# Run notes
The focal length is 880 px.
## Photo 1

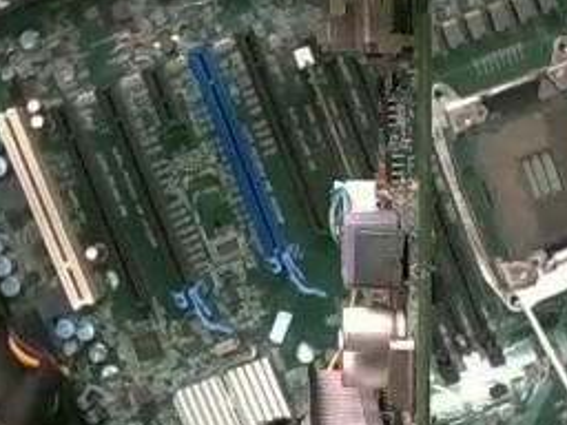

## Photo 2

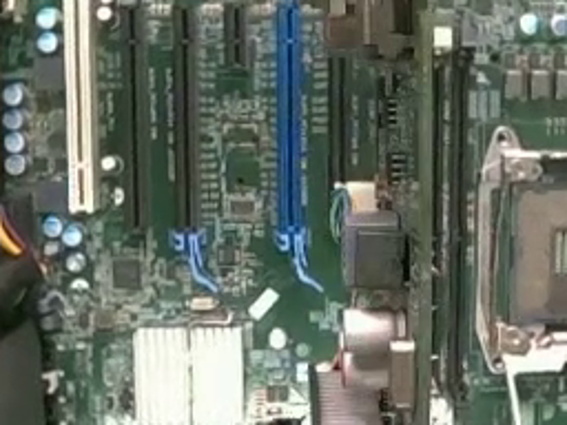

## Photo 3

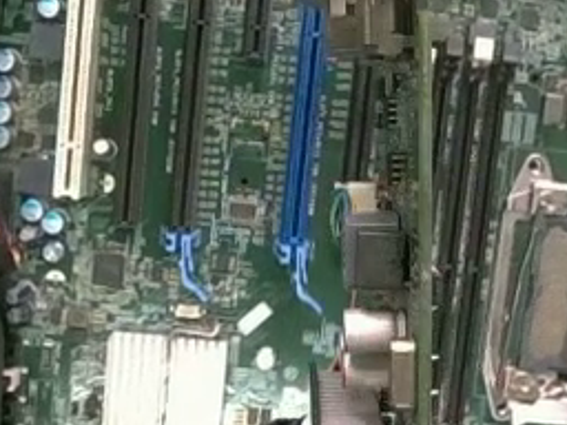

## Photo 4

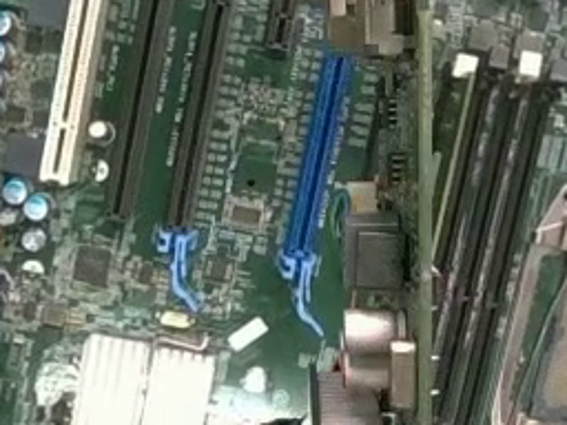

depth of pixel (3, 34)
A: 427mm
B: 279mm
B
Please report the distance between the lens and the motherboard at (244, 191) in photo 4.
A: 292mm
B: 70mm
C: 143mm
A
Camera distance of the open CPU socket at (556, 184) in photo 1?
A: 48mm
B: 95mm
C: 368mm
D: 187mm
C
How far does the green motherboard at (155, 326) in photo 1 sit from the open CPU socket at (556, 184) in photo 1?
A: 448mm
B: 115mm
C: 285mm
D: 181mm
D
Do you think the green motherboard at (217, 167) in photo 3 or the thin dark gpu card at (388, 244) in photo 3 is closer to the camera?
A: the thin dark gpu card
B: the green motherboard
A
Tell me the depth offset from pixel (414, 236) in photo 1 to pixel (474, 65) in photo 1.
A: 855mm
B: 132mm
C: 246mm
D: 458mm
C
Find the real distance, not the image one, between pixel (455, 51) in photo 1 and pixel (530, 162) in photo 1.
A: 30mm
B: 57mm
B
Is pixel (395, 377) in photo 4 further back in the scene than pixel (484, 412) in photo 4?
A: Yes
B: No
B
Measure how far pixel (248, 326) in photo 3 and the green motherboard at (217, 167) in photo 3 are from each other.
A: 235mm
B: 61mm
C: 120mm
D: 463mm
B
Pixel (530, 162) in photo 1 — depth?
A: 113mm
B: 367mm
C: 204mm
B
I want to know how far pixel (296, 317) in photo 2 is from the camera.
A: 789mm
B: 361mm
B
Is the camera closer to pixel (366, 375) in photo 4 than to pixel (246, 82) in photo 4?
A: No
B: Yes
B
